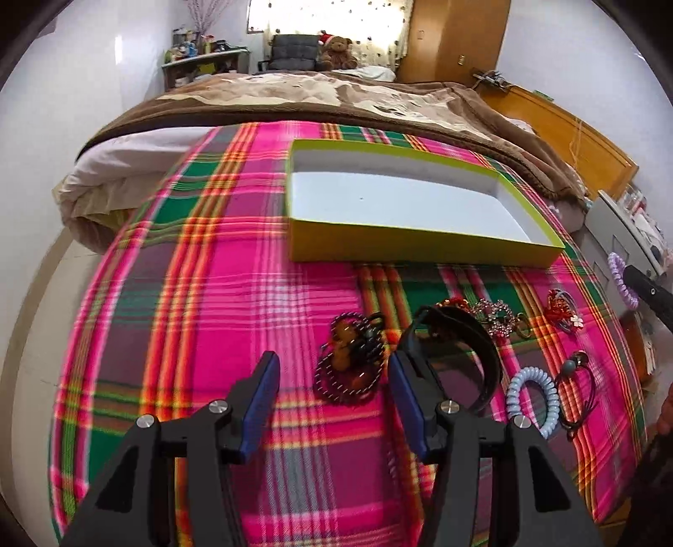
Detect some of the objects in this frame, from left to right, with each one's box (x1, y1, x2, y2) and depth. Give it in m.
brown blanket: [82, 72, 584, 207], 1.058 m
white yellow box: [286, 139, 564, 268], 0.221 m
black hair tie: [397, 305, 502, 414], 0.131 m

